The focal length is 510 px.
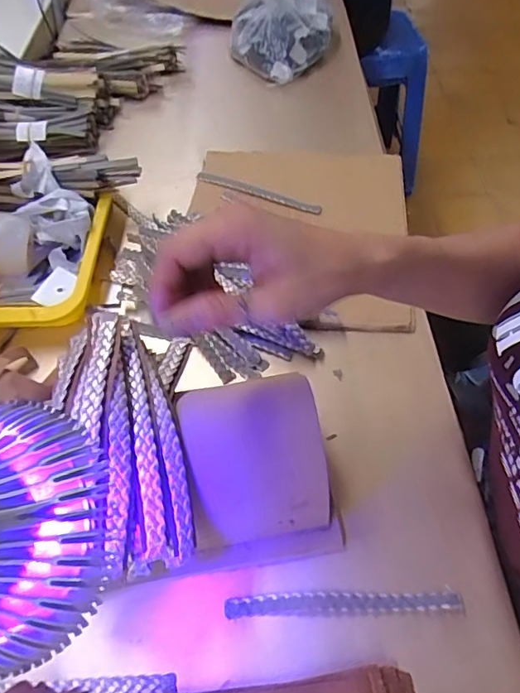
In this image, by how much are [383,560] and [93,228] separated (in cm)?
44.7

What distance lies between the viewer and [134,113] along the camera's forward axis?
78.0 centimetres

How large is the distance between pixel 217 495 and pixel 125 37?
34.42 inches

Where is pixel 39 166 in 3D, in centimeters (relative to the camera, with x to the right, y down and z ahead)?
(-24.7, -20.3, 57.6)

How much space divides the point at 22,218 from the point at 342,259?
427 mm

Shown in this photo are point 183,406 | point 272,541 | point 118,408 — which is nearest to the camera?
point 118,408

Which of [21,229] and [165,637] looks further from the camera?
[21,229]

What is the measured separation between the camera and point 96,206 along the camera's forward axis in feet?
1.946

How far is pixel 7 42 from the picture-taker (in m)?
1.371

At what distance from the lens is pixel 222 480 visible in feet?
1.168

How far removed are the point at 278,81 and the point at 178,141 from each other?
0.189 meters

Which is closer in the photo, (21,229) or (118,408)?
(118,408)

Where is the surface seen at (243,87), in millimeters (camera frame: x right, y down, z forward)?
(-25, -405, 799)

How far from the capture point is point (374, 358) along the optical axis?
1.649 feet

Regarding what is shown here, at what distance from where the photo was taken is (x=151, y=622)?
37.8 cm

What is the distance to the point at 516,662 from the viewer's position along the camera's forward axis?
35.8 cm

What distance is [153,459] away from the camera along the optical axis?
321 mm

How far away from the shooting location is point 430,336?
0.505 metres

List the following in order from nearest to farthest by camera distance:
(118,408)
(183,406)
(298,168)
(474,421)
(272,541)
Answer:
(118,408)
(183,406)
(272,541)
(474,421)
(298,168)

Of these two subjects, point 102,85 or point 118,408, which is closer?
point 118,408

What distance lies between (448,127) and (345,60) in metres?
1.178

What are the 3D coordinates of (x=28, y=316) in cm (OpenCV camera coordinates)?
(-23.0, -3.0, 51.0)

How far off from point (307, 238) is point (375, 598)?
27.3cm
